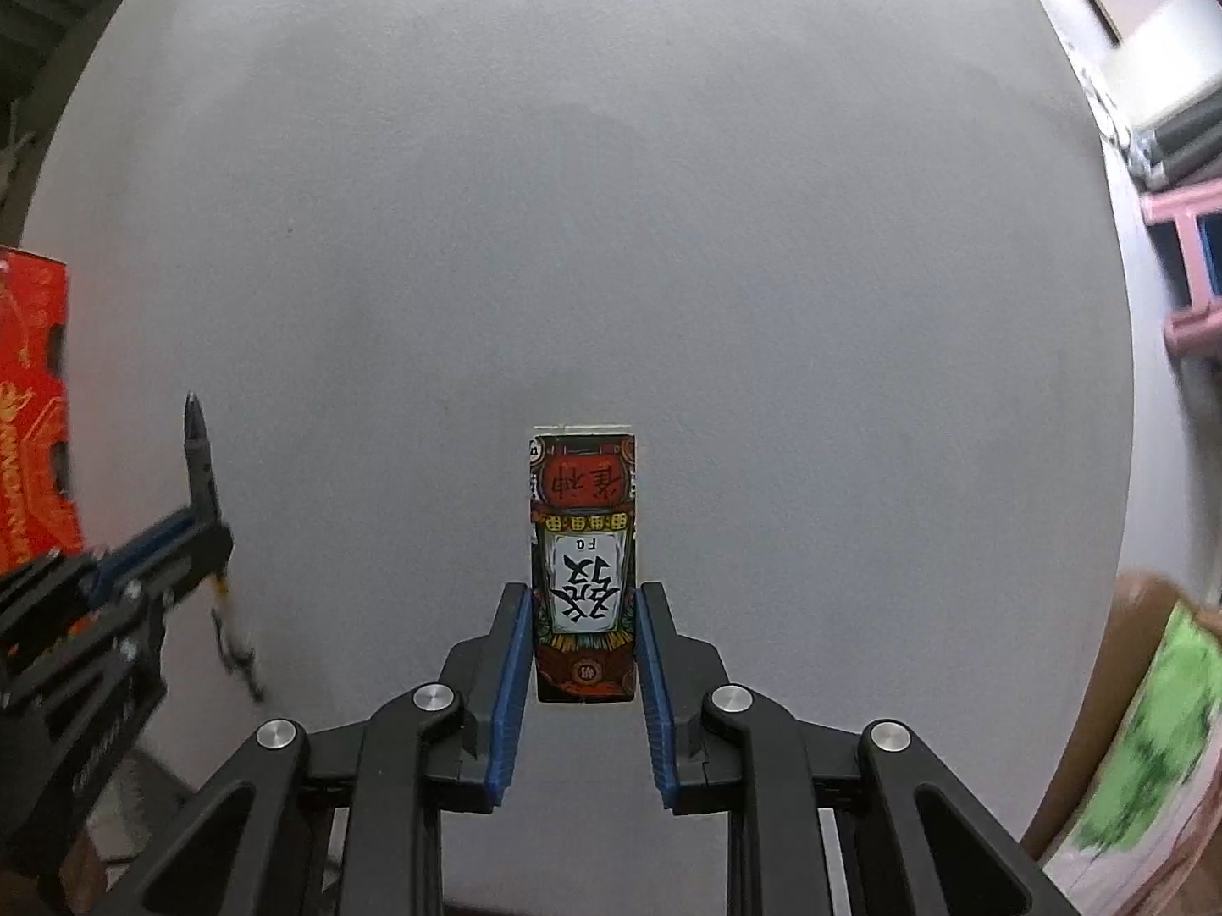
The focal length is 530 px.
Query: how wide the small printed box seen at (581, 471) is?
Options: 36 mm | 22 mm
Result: 22 mm
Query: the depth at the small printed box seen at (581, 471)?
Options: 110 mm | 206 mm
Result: 110 mm
